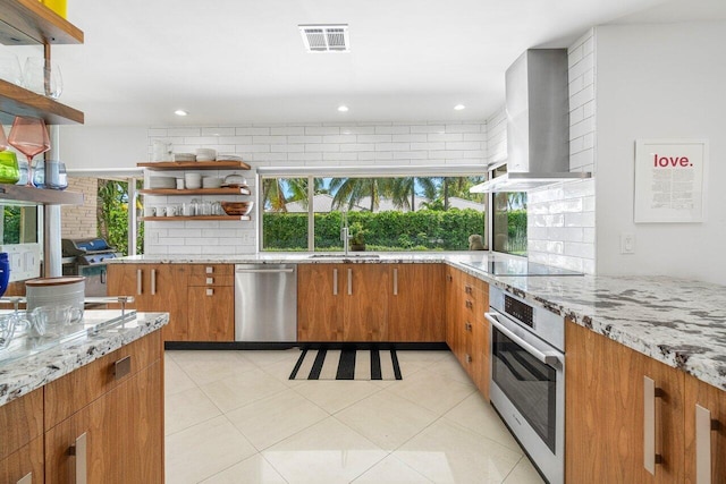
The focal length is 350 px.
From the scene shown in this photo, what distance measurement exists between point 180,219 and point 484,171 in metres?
3.49

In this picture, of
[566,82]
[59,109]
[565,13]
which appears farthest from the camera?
[566,82]

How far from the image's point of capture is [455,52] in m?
2.49

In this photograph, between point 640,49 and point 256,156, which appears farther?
point 256,156

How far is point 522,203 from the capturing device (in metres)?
3.19

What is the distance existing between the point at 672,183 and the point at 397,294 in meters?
2.20

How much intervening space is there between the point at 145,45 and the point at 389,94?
194cm

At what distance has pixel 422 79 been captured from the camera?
294 centimetres

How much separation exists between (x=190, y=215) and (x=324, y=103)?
6.37 feet

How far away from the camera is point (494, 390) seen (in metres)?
2.19

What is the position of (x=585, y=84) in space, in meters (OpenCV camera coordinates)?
(1.42, -1.01, 2.23)

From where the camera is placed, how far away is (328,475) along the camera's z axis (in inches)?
67.7

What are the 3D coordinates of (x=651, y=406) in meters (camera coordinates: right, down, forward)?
(0.78, 0.44, 0.94)

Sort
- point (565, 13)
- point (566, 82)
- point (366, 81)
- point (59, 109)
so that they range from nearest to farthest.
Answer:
point (59, 109) < point (565, 13) < point (566, 82) < point (366, 81)

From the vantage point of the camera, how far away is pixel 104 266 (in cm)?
440

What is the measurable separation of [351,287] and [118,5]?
263 centimetres

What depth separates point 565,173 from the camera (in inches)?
85.0

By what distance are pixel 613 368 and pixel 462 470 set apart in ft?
3.31

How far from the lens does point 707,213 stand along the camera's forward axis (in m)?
2.08

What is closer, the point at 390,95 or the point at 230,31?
the point at 230,31

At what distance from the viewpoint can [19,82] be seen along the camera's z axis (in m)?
1.08

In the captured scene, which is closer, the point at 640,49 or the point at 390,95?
the point at 640,49

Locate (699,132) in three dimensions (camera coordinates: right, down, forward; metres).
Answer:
(2.00, -0.65, 2.07)
